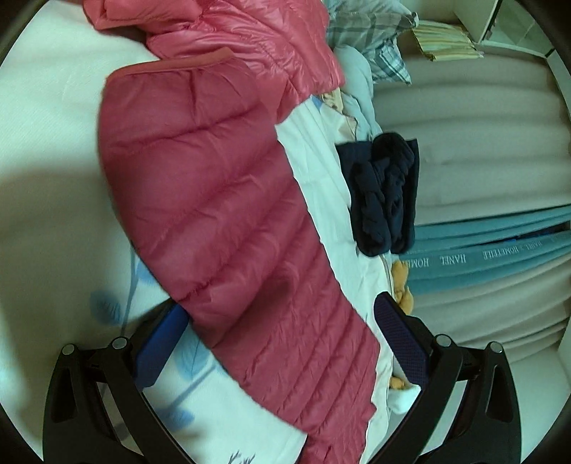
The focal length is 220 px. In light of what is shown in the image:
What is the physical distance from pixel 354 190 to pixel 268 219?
14.16 inches

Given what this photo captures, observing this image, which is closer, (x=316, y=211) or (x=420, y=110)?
(x=316, y=211)

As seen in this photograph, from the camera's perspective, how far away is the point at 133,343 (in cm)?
6.1

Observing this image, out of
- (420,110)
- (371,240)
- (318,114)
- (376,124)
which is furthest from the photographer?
(420,110)

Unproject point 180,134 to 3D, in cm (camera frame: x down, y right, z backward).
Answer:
(-4.4, -4.7, -8.5)

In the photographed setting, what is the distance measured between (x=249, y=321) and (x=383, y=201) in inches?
16.23

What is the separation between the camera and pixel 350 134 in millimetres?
463

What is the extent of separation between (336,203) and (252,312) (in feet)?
0.966

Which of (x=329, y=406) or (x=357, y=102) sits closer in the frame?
(x=329, y=406)

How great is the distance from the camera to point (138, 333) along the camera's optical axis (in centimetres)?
6.7

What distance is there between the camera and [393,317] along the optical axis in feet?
0.282

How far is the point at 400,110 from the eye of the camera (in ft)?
3.275

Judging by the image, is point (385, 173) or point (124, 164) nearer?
point (124, 164)

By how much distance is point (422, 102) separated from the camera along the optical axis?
0.917 m

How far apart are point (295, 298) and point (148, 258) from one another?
0.353 feet

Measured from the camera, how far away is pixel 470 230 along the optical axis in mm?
932

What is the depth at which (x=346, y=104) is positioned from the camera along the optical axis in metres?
0.465

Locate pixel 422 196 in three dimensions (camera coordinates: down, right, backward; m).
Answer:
(-0.205, 0.780, -1.072)

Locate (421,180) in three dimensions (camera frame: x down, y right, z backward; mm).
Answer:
(-289, 771, -1058)

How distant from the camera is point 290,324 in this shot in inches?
5.86

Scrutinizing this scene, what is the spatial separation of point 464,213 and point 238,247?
1337 mm

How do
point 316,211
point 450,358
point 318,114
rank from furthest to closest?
1. point 318,114
2. point 316,211
3. point 450,358

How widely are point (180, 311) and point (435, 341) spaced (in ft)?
0.372
